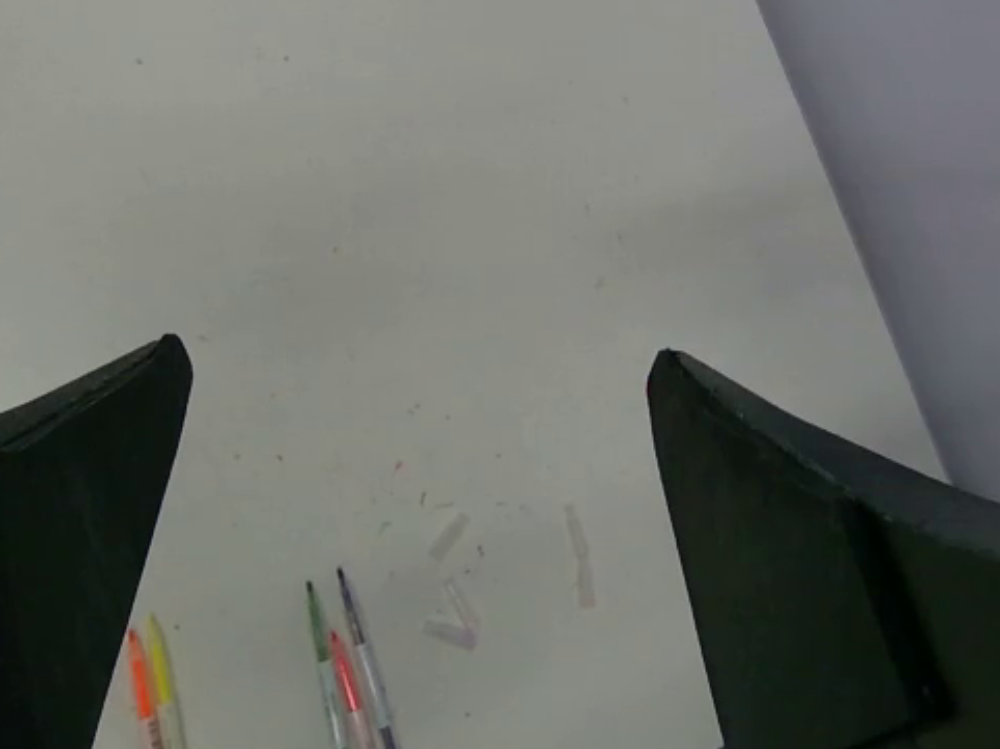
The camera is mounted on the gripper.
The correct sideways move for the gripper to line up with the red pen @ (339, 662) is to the left.
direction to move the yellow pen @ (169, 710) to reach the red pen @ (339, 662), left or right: right
